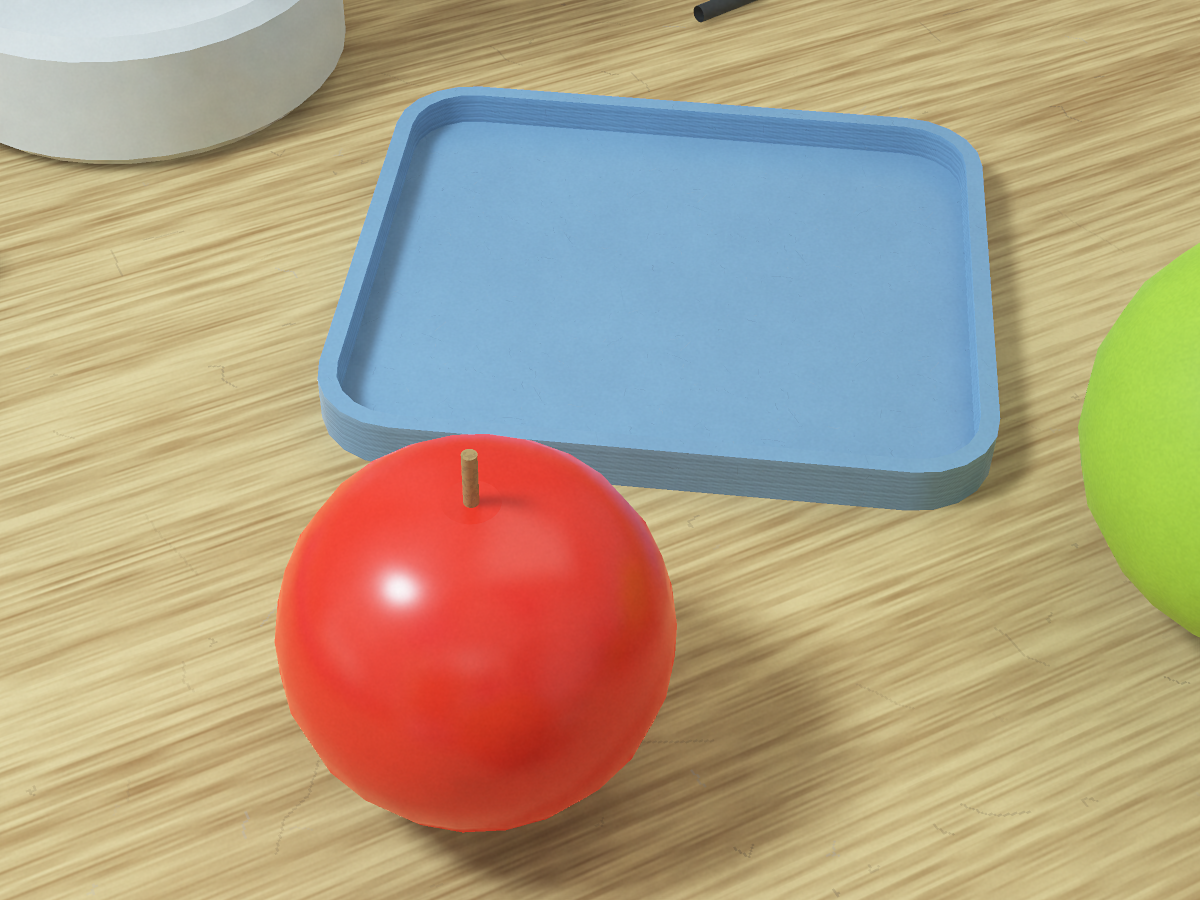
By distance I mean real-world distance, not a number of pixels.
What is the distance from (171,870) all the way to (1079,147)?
0.282m

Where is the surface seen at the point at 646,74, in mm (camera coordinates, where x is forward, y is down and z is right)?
(476, -97, 12)

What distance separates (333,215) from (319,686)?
0.178 m

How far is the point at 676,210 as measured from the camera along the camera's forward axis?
0.430 meters

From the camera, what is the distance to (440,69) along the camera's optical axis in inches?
18.76

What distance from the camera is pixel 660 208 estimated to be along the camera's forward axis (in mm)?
430

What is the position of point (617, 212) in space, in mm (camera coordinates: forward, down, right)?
(429, -55, 4)

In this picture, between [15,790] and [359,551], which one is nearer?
[359,551]

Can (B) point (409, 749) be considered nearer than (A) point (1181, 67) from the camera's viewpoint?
Yes

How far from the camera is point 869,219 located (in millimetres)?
429

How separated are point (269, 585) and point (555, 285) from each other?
0.101 m

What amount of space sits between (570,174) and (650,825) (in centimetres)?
18.2

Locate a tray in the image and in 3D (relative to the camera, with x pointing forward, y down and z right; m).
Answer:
(676, 296), at (0.408, -0.034, 0.017)

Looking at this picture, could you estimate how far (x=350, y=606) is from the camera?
0.277 meters

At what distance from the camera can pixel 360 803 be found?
1.031ft

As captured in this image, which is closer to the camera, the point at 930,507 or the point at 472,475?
the point at 472,475

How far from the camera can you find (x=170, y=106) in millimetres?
432

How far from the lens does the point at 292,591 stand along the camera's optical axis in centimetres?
28.8
